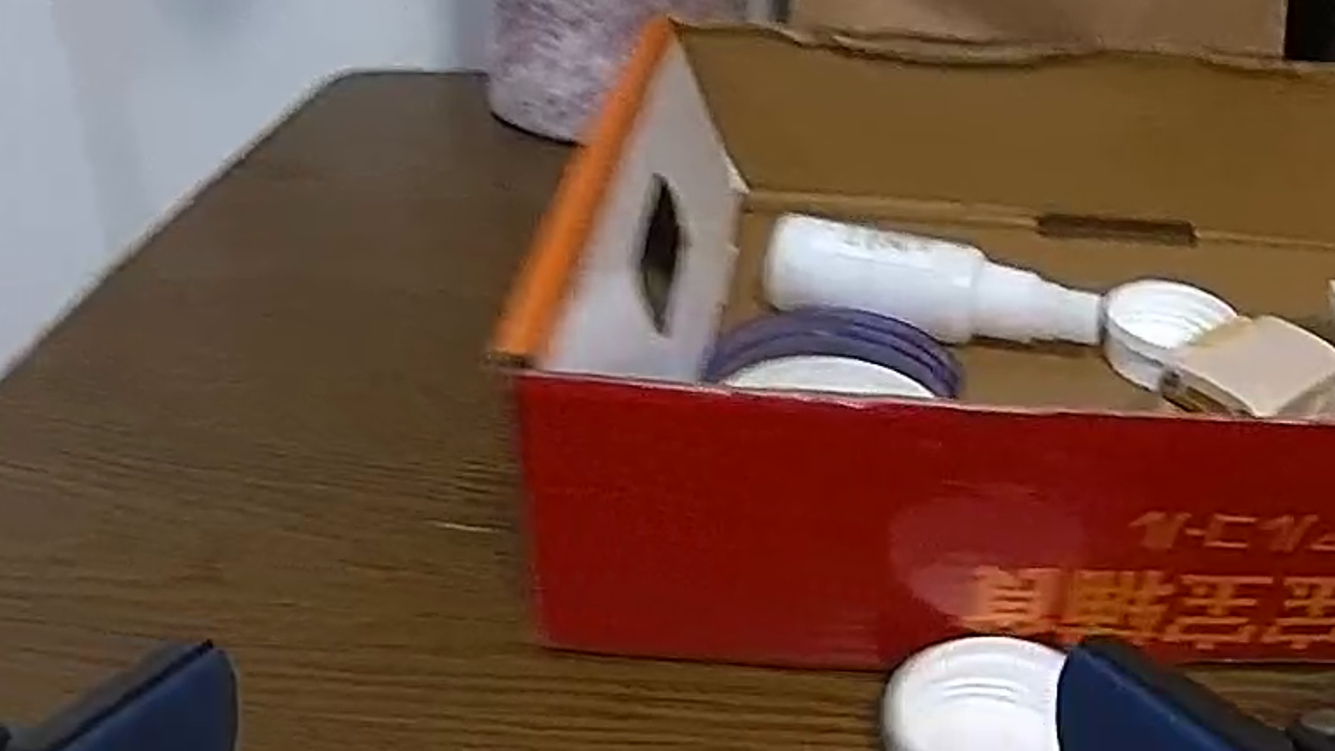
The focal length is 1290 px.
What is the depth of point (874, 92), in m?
0.43
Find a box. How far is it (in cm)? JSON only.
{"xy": [689, 522], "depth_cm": 24.2}
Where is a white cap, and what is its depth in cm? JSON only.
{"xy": [968, 717], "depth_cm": 22.7}
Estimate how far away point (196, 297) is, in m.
0.41
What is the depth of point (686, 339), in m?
0.34
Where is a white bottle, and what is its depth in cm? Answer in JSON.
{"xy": [949, 289], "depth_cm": 35.9}
